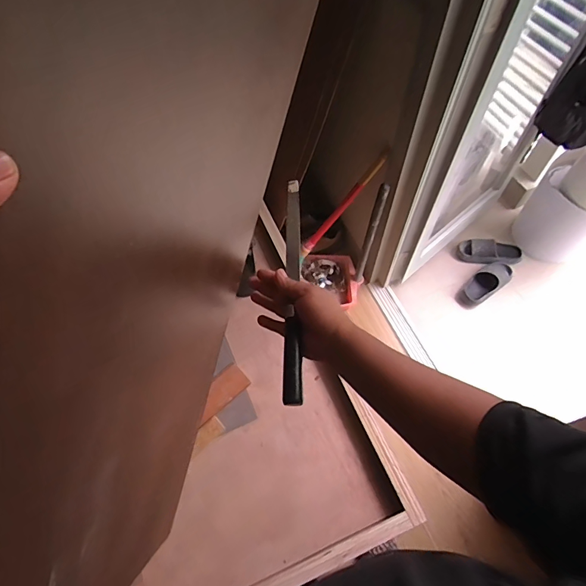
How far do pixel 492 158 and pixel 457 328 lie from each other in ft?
2.502

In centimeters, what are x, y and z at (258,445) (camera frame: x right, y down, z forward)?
(-8.5, 38.0, 97.3)

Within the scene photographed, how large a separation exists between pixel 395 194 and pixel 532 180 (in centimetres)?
81.5

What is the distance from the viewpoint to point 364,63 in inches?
39.63

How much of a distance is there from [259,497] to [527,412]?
75.2cm

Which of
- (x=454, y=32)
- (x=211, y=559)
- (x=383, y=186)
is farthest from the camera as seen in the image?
(x=383, y=186)

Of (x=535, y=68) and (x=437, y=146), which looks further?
(x=535, y=68)

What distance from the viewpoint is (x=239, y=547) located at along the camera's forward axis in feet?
2.886

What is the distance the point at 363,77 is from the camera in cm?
102.4

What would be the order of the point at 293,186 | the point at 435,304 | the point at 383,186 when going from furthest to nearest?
1. the point at 435,304
2. the point at 383,186
3. the point at 293,186

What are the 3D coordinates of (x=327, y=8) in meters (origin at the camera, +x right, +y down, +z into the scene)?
(0.088, -0.733, 1.008)

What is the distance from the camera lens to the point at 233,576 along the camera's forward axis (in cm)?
85.0

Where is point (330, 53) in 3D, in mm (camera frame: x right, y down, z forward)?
(101, -648, 1058)

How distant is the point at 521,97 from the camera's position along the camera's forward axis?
161.8 cm

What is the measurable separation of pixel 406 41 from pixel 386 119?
0.187 meters

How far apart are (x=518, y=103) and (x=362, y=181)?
93.5cm

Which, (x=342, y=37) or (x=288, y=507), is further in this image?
(x=342, y=37)

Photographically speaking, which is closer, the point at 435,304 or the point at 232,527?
the point at 232,527

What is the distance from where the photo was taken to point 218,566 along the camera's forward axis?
2.830 feet

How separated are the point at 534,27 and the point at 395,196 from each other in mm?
1235

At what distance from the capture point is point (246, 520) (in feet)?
2.975

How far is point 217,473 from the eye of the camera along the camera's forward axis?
94.8 centimetres

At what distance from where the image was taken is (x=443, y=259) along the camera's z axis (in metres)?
1.630
